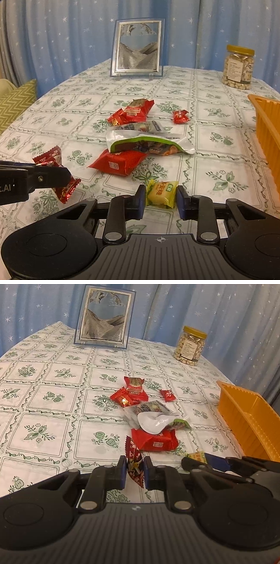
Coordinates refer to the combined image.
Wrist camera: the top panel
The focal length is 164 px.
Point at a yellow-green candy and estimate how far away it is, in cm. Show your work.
Location: (161, 193)
Edge pixels: (159, 205), (163, 181)
Apparent size = √((163 − 159)² + (205 − 181)²) = 24 px
True size ≈ 2.2 cm
Depth = focal length × true size ÷ apparent size = 164 × 2.2 ÷ 24 = 15.0 cm
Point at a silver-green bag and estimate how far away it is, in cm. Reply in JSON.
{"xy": [148, 143], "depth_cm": 19.4}
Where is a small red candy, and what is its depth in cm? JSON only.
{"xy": [180, 116], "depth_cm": 27.4}
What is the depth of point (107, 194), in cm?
16.9
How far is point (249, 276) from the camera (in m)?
0.033
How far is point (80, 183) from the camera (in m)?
0.177
